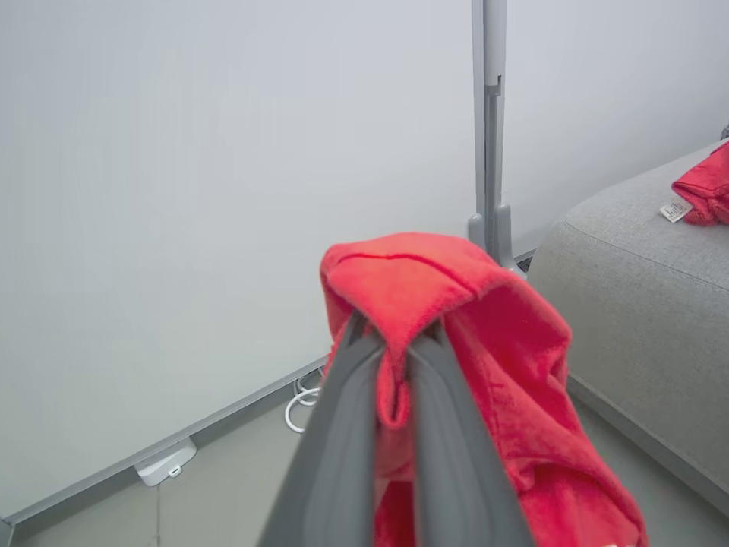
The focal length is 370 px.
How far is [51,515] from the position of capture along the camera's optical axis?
2.200 feet

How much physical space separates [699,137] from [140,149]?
1508mm

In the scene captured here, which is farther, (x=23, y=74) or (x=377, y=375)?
(x=23, y=74)

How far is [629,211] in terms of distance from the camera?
1.492 feet

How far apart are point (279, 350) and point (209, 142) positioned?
1.212 ft

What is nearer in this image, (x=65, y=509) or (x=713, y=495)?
(x=713, y=495)

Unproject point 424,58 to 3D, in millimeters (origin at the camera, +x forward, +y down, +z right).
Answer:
(577, -348, 97)

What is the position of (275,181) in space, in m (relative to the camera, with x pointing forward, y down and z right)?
(0.560, -0.137, -0.130)

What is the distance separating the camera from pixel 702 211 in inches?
14.72

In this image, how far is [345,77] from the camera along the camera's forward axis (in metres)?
0.54

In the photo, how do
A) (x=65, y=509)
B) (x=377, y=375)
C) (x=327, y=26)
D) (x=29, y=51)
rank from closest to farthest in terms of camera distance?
(x=377, y=375)
(x=29, y=51)
(x=327, y=26)
(x=65, y=509)

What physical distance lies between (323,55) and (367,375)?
0.55m

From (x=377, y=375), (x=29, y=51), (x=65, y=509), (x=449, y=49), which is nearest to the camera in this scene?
(x=377, y=375)

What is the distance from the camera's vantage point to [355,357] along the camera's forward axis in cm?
7.7

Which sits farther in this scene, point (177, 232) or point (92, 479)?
point (92, 479)

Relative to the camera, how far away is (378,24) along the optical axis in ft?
1.73

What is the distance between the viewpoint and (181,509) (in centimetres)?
63.5

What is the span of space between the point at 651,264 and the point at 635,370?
0.14 meters

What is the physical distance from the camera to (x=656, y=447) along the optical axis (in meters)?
0.45

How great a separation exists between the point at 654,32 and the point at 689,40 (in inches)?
6.76

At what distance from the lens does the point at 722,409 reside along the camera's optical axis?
33.9 cm

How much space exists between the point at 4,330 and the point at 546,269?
726 mm

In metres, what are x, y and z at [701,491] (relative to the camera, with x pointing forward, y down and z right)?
(0.413, 0.275, 0.419)
